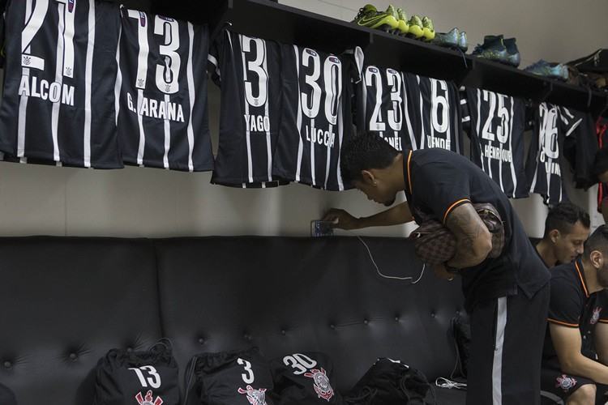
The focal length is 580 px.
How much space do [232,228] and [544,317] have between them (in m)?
1.41

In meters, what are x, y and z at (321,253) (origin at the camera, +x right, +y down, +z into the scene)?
(0.08, 0.24, 2.79)

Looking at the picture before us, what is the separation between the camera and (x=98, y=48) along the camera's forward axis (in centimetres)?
208

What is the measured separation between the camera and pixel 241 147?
93.5 inches

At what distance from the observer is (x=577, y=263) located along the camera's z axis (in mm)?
2521

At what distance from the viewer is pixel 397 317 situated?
300 centimetres

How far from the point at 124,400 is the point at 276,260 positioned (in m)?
0.94

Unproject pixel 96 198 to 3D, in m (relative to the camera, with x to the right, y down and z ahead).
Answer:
(-0.86, -0.02, 2.39)

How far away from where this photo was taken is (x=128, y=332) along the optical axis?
86.0 inches

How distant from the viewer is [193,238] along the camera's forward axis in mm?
2467

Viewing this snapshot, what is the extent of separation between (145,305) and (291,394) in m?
0.66

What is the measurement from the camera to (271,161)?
8.11 ft

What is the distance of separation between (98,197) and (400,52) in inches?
65.8

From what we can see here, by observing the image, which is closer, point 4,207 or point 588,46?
point 4,207

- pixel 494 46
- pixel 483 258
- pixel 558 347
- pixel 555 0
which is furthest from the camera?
pixel 555 0

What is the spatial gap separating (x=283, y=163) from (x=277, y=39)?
612 millimetres

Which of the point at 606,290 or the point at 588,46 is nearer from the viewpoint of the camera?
the point at 606,290

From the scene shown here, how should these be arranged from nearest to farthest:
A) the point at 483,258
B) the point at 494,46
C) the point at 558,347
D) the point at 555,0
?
the point at 483,258, the point at 558,347, the point at 494,46, the point at 555,0

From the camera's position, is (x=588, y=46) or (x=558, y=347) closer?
(x=558, y=347)

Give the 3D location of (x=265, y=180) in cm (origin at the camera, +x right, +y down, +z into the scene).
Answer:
(-16, -9, 244)

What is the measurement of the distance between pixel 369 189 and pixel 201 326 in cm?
88

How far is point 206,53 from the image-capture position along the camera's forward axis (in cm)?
236

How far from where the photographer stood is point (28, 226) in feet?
7.33
